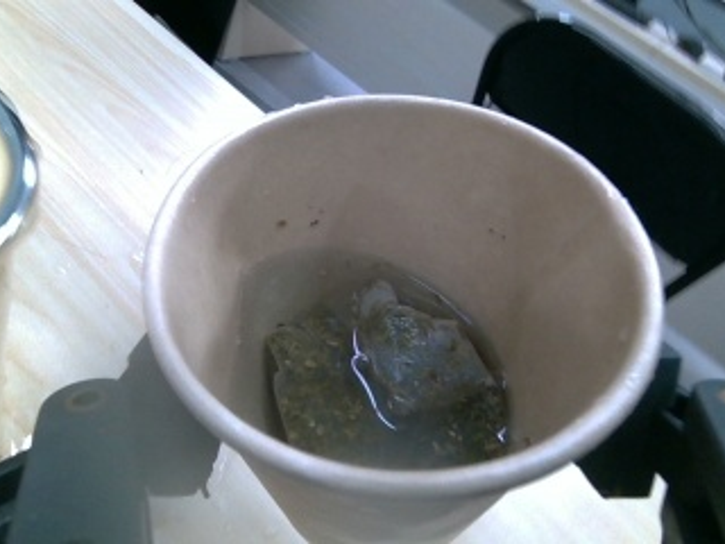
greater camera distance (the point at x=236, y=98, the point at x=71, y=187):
The point at x=236, y=98.
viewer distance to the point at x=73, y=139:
0.280 m.
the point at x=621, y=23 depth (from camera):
1.172 m.
